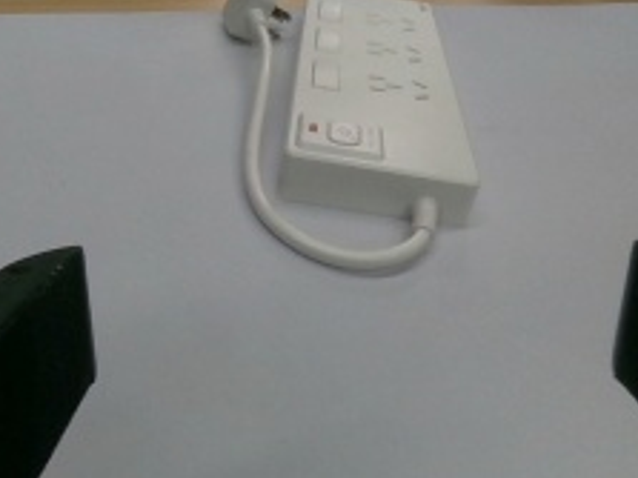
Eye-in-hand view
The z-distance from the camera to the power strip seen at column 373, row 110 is 30.1 cm.
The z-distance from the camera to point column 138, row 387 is 19.1 cm.
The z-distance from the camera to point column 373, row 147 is 27.2 cm.
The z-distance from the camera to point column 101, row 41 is 36.1 cm.
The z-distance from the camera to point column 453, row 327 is 23.6 cm.
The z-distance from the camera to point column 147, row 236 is 24.3 cm.
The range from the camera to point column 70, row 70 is 33.1 cm.
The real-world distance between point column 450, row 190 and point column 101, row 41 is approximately 22.7 cm.
